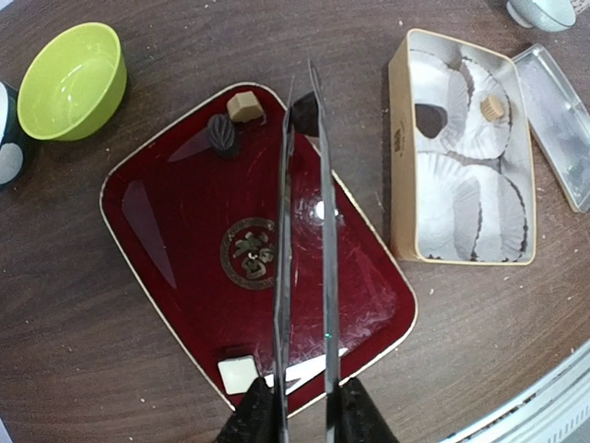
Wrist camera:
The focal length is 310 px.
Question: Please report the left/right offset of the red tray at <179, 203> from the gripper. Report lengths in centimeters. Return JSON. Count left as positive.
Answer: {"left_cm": 10.1}

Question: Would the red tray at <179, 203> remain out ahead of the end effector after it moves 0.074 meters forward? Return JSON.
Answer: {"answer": true}

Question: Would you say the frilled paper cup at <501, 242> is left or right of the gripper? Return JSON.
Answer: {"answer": "right"}

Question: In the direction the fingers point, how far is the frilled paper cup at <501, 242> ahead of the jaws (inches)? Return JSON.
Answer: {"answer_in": 6.1}

